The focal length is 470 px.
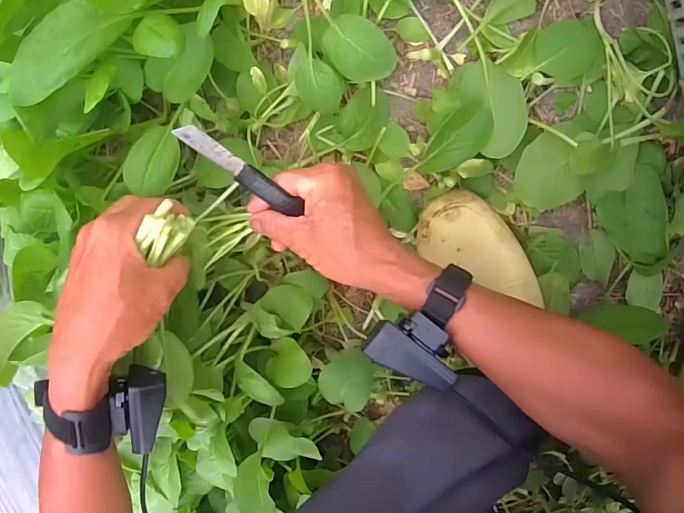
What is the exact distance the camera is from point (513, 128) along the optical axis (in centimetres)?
35.6

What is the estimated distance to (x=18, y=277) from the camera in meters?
0.356

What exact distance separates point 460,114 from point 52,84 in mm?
330

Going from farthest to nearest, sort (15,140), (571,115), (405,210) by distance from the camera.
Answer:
(405,210) > (571,115) > (15,140)

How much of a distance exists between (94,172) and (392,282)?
425 mm

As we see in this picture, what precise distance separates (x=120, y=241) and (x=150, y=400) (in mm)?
119

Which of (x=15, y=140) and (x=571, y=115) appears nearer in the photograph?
(x=15, y=140)

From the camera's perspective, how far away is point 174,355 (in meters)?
0.368

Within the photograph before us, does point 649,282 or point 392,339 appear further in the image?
point 649,282

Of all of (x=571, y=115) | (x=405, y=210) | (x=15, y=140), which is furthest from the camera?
(x=405, y=210)

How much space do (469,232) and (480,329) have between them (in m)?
0.112

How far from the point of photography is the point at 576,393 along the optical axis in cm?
28.1

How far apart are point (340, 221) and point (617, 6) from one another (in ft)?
0.978

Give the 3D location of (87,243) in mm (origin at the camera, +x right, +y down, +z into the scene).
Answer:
(-178, -7, 298)

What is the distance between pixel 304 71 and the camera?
1.291ft

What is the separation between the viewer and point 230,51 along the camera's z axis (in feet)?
1.404

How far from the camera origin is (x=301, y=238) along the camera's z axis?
0.373 meters

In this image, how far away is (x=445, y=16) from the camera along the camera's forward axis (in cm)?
36.5

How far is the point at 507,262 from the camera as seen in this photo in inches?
15.94

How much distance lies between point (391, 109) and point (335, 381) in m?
0.276

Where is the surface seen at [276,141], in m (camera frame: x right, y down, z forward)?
(-0.069, -0.122, 0.492)

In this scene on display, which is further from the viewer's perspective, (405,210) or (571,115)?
(405,210)

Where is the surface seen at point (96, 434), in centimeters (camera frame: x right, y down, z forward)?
(-16.8, 12.7, 28.0)
